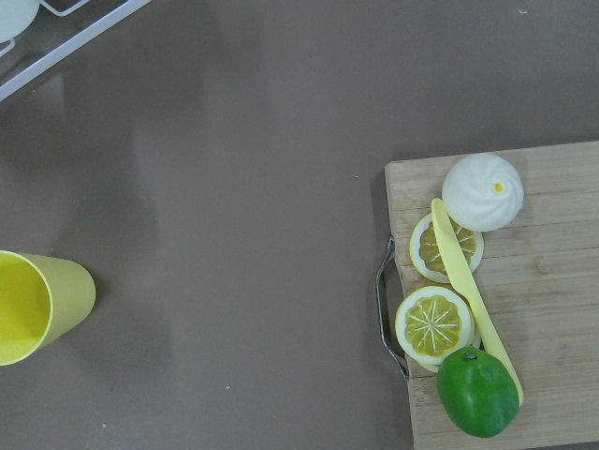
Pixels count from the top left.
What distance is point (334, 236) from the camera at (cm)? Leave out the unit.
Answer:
36.3
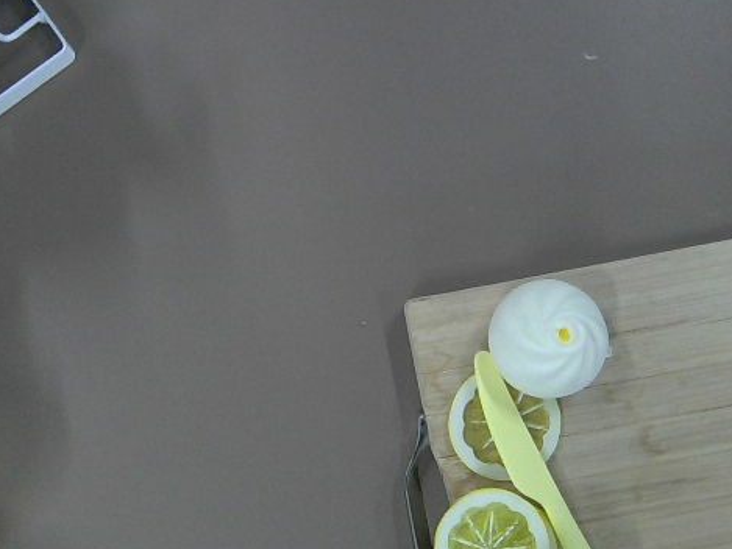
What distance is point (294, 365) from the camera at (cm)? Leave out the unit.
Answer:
39.9
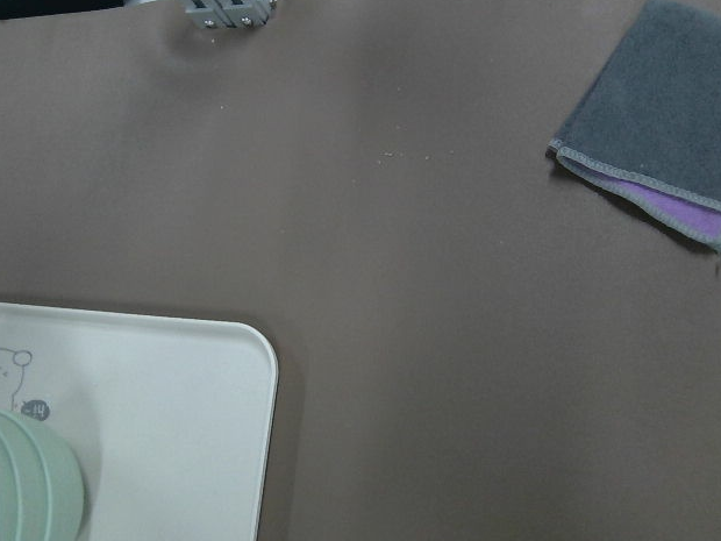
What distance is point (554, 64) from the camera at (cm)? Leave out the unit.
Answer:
35.2
